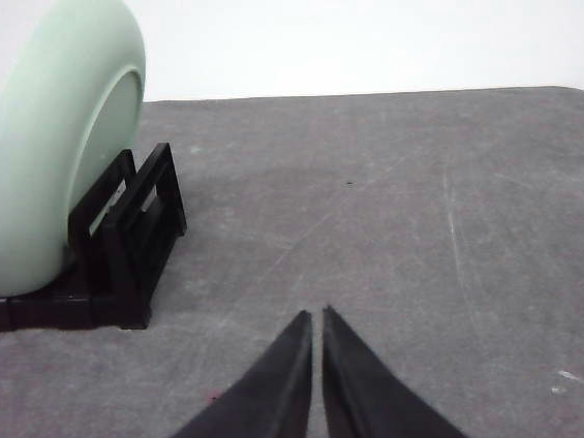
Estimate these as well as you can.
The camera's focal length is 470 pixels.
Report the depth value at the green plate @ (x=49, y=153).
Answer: around 22.7 cm
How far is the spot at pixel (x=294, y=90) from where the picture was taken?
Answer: around 70.1 cm
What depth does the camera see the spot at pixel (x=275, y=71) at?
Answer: around 68.8 cm
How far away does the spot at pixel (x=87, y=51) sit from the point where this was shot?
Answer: around 23.6 cm
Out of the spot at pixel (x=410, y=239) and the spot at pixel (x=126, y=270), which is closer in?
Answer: the spot at pixel (x=126, y=270)
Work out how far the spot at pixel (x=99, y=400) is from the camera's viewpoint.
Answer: around 25.9 cm
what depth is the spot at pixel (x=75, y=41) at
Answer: around 23.1 cm
